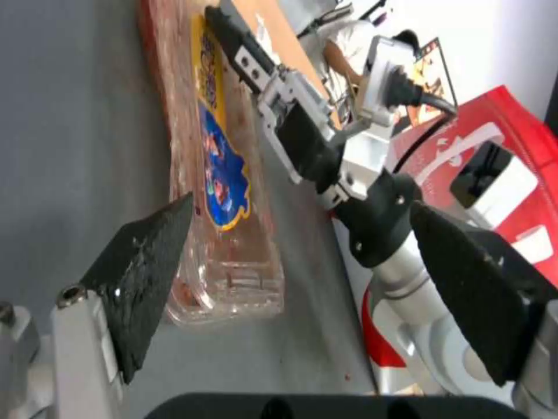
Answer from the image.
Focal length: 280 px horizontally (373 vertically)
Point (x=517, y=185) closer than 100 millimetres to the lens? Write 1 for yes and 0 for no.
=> 0
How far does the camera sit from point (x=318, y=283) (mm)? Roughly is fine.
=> 345 millimetres
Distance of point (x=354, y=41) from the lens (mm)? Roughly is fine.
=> 1982 millimetres
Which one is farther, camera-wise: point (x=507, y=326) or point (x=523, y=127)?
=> point (x=523, y=127)
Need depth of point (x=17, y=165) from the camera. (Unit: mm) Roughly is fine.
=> 118 millimetres
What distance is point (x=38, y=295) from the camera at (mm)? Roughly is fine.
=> 112 millimetres
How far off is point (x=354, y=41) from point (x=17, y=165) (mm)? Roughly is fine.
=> 2159 millimetres
